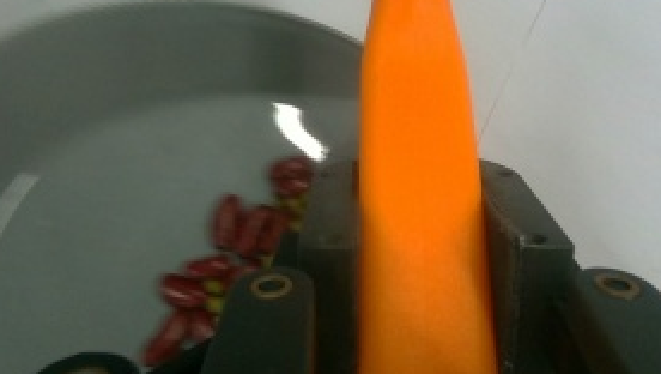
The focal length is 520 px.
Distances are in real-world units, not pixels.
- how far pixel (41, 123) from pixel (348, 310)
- approx 0.15 m
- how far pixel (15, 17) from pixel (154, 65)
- approx 0.07 m
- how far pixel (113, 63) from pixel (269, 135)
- approx 0.06 m
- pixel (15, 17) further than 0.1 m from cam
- Yep.
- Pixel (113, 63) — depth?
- 0.18 m, roughly.
